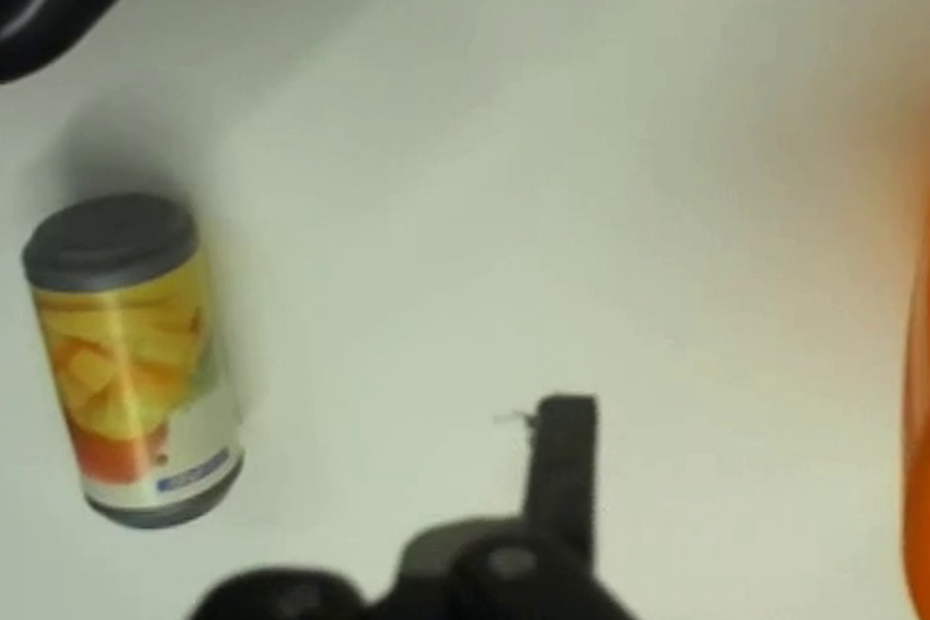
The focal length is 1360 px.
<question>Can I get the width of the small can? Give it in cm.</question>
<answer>Edge to edge, the small can spans 2.6 centimetres.</answer>
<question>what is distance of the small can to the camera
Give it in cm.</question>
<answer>The small can is at a depth of 22.0 centimetres.</answer>
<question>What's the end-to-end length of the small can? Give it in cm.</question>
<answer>Lengthwise, the small can comes in at around 5.7 centimetres.</answer>
